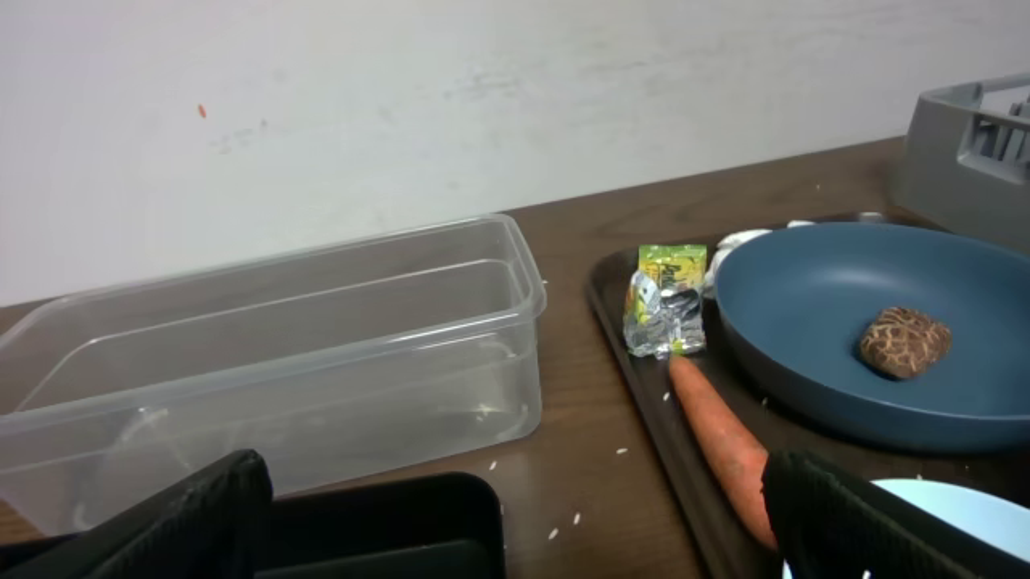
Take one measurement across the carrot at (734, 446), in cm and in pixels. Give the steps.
Real size ≈ 2.5 cm
Edge pixels: (709, 461), (752, 437)
Size in pixels = √((752 - 709)² + (461 - 437)²) = 49 px
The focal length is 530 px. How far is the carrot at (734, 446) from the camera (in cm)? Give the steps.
Distance = focal length × real size / size in pixels = 530 × 2.5 / 49 = 27.0 cm
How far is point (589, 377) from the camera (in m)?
0.359
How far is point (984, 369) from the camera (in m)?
0.311
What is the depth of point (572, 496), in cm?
28.2
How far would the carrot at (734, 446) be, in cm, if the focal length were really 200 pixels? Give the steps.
Distance = focal length × real size / size in pixels = 200 × 2.5 / 49 = 10.2 cm
